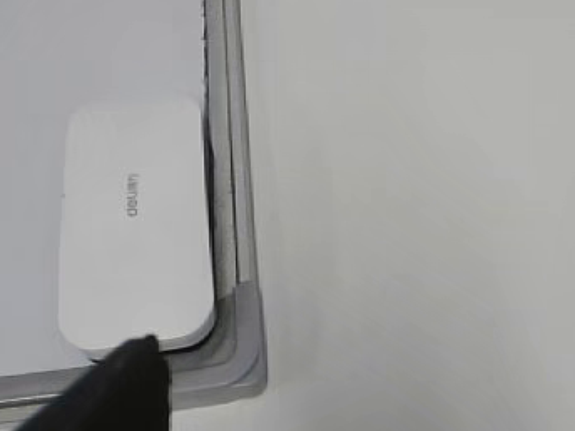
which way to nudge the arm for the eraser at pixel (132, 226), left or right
Left

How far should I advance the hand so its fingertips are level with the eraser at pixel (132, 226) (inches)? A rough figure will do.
9 in

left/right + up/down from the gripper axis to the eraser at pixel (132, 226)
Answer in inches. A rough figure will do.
Left: 4 in, down: 3 in

